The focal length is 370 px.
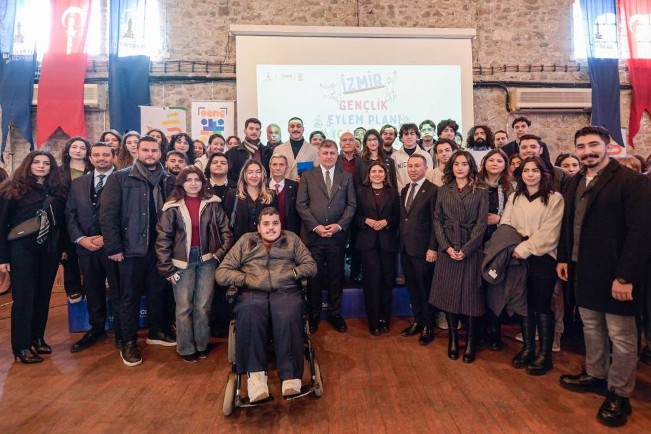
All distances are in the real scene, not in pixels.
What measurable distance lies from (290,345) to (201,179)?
142cm

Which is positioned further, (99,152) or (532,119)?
(532,119)

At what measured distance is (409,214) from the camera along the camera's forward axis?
316 centimetres

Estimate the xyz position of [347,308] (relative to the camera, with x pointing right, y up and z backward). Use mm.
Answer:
(217, -914, -3693)

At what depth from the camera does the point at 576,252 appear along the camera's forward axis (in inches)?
89.9

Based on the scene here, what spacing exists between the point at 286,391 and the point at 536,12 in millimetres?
7593

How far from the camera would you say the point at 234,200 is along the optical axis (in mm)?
3135

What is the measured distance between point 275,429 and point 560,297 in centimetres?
237

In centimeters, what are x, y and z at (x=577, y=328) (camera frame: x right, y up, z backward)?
(221, -98, -326)

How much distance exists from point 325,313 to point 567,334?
2183 mm

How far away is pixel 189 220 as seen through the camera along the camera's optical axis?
274 cm

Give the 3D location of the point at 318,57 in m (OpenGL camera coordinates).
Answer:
(-0.11, 2.64, -6.14)

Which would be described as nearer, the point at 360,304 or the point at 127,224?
the point at 127,224

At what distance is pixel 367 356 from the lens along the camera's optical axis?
2.88 m

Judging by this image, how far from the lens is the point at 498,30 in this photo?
6582 mm

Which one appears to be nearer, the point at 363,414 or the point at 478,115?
the point at 363,414

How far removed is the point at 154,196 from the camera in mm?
2920

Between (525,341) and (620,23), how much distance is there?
272 inches

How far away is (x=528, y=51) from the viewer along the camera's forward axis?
21.8 feet

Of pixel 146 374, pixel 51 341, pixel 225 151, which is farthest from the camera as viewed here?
pixel 225 151

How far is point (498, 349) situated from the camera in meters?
2.98

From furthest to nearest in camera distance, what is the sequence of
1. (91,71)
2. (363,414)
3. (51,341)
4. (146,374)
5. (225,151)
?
(91,71)
(225,151)
(51,341)
(146,374)
(363,414)

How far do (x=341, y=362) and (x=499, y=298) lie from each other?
4.10 ft
